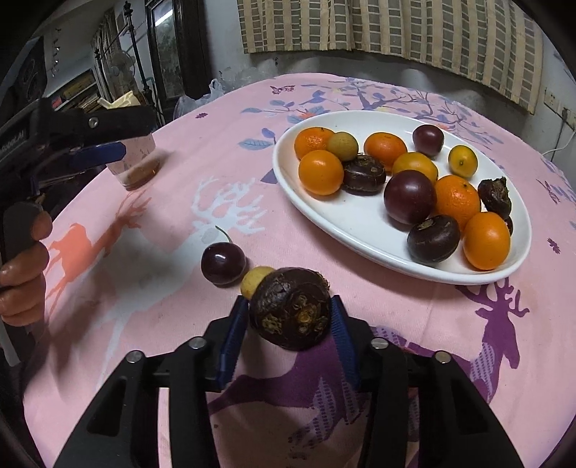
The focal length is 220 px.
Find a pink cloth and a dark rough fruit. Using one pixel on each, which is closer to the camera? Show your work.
Pink cloth: pixel (129, 285), depth ≈ 14.8 cm
Dark rough fruit: pixel (291, 309), depth ≈ 10.2 cm
Depths: 10.2 < 14.8
Closer: dark rough fruit
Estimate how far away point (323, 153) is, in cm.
15.6
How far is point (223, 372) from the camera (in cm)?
6.6
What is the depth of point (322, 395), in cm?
9.7
